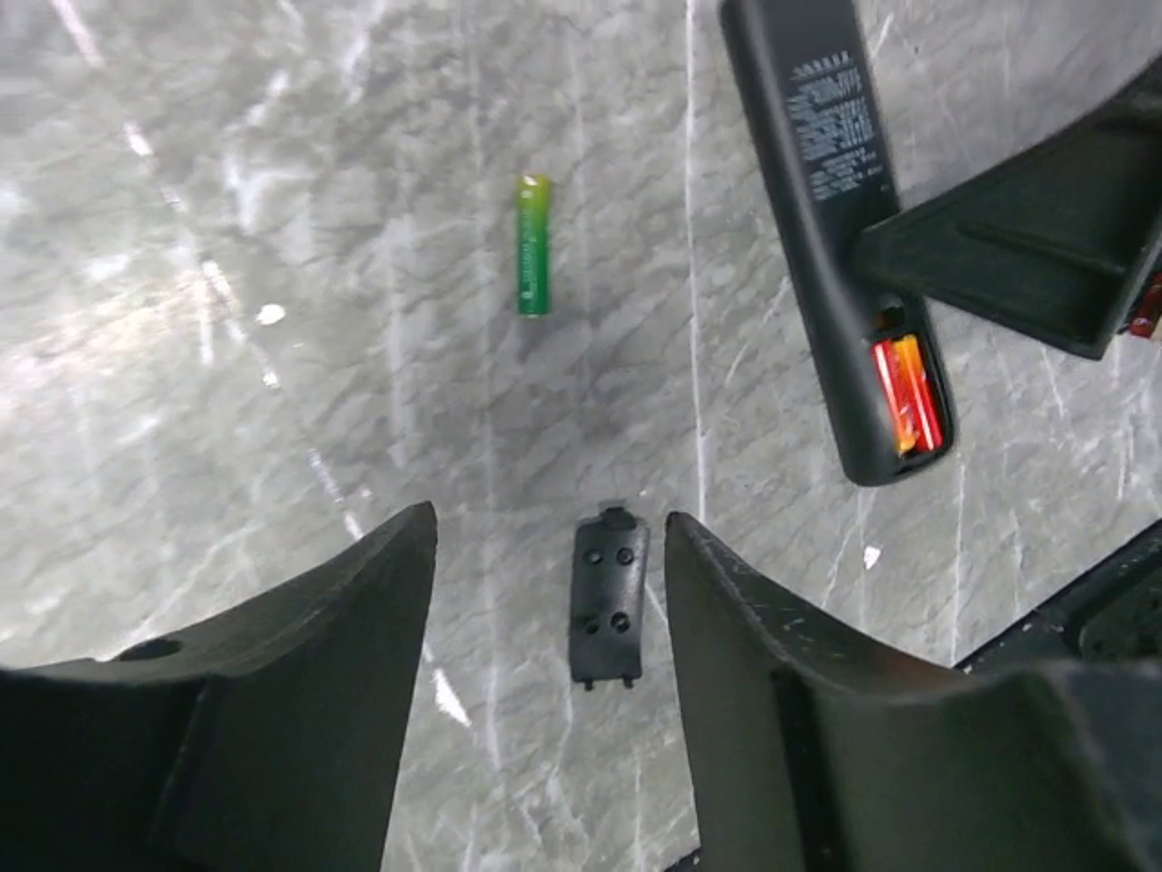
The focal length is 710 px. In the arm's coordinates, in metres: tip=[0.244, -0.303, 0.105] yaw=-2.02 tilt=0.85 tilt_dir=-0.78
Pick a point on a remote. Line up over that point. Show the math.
Remote: pixel (836, 218)
Spot straight below the gripper: (467, 468)
Error right in the picture: about 0.125 m
Error up in the picture: about 0.086 m
Picture right, in the arm's axes = (cos(yaw), sin(yaw)) = (cos(-2.02), sin(-2.02)) = (-0.434, -0.901)
Picture up, in the arm's axes = (-sin(yaw), cos(yaw)) = (0.901, -0.434)
Move = error right * picture right + error up * picture up = 0.125 * (-0.434, -0.901) + 0.086 * (0.901, -0.434) = (0.023, -0.150) m
Target = tip + move = (0.244, -0.303) + (0.023, -0.150) = (0.267, -0.453) m
Distance to move = sqrt(0.023^2 + (-0.150)^2) = 0.152 m
Lined up already (within 0.02 m)? 0.152 >= 0.02, so no
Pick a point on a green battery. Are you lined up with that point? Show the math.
Green battery: pixel (527, 244)
Spot straight below the gripper: (467, 468)
Error right in the picture: about 0.018 m
Error up in the picture: about 0.072 m
Picture right, in the arm's axes = (cos(yaw), sin(yaw)) = (cos(-2.02), sin(-2.02)) = (-0.434, -0.901)
Picture up, in the arm's axes = (-sin(yaw), cos(yaw)) = (0.901, -0.434)
Move = error right * picture right + error up * picture up = 0.018 * (-0.434, -0.901) + 0.072 * (0.901, -0.434) = (0.057, -0.047) m
Target = tip + move = (0.244, -0.303) + (0.057, -0.047) = (0.301, -0.350) m
Distance to move = sqrt(0.057^2 + (-0.047)^2) = 0.074 m
Lined up (within 0.02 m)? 0.074 >= 0.02, so no
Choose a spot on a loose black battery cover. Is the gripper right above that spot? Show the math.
Loose black battery cover: pixel (609, 596)
Spot straight below the gripper: (467, 468)
Error right in the picture: about 0.051 m
Error up in the picture: about -0.048 m
Picture right, in the arm's axes = (cos(yaw), sin(yaw)) = (cos(-2.02), sin(-2.02)) = (-0.434, -0.901)
Picture up, in the arm's axes = (-sin(yaw), cos(yaw)) = (0.901, -0.434)
Move = error right * picture right + error up * picture up = 0.051 * (-0.434, -0.901) + (-0.048) * (0.901, -0.434) = (-0.065, -0.025) m
Target = tip + move = (0.244, -0.303) + (-0.065, -0.025) = (0.179, -0.328) m
Distance to move = sqrt((-0.065)^2 + (-0.025)^2) = 0.070 m
Lined up (within 0.02 m)? 0.070 >= 0.02, so no
